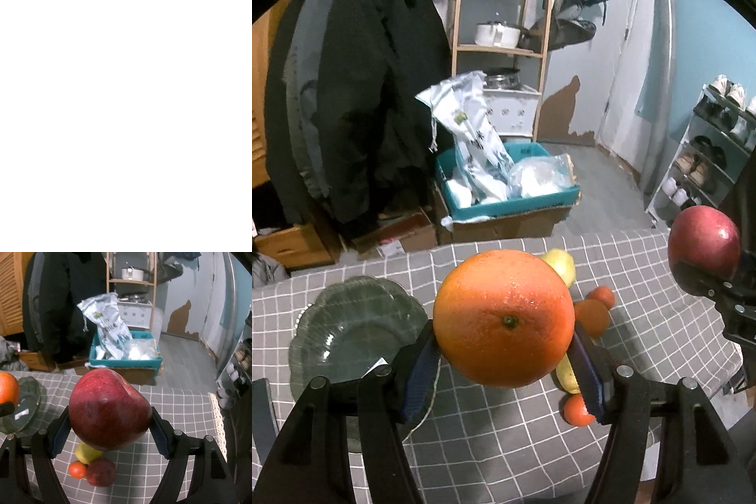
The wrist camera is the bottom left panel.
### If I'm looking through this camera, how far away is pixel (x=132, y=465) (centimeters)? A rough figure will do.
Approximately 25 centimeters.

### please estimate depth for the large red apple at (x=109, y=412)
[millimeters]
Approximately 68 millimeters.

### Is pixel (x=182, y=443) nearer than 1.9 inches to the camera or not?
No.

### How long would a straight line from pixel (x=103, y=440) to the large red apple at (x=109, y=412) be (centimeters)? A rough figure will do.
Approximately 2 centimeters.

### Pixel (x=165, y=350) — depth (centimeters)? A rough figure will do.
Approximately 128 centimeters.

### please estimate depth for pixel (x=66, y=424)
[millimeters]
Approximately 77 millimeters.

